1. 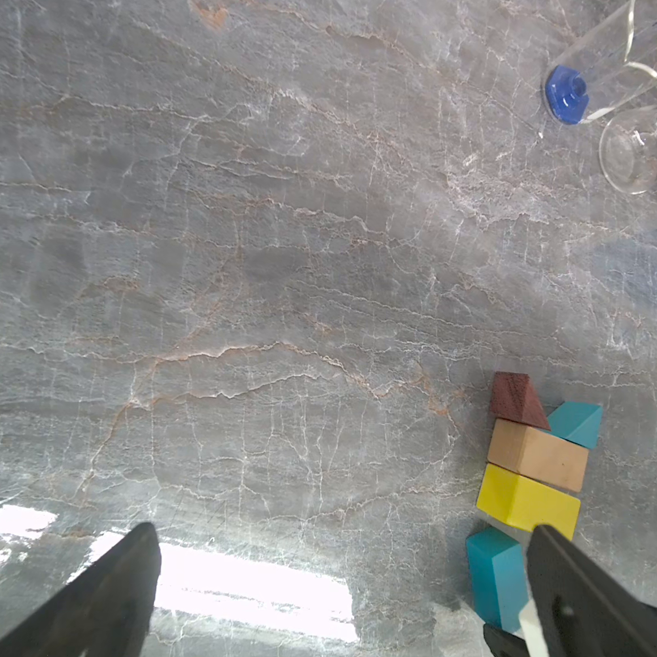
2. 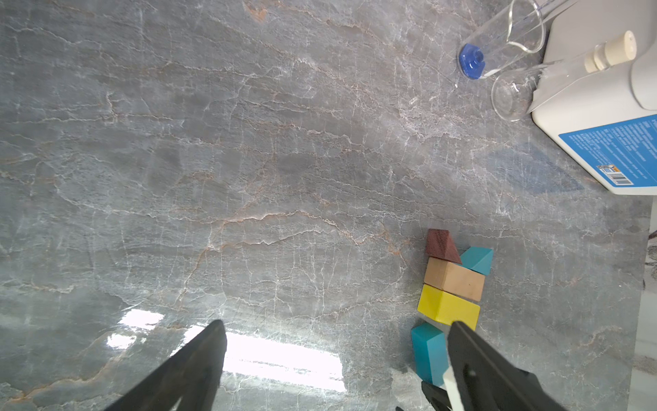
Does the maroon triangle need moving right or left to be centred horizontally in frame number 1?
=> Left.
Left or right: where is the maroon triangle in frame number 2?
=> Right.
